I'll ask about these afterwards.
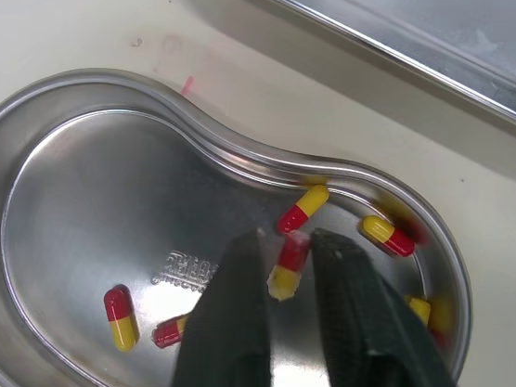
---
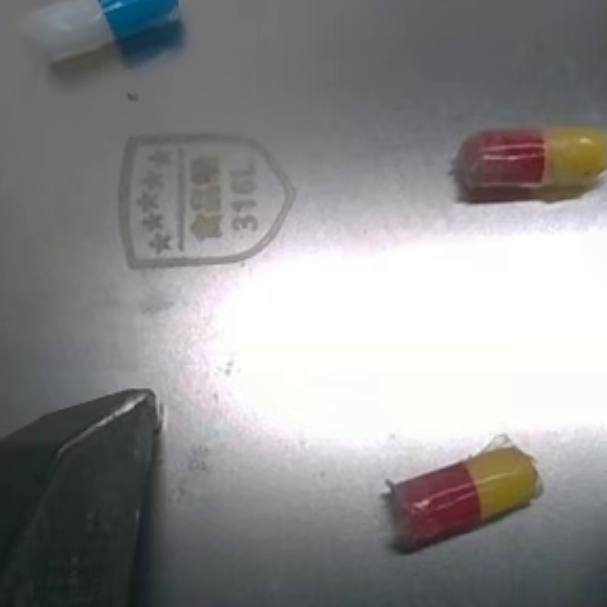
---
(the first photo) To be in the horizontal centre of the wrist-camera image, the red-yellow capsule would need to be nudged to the right.
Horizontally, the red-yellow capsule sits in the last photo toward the right.
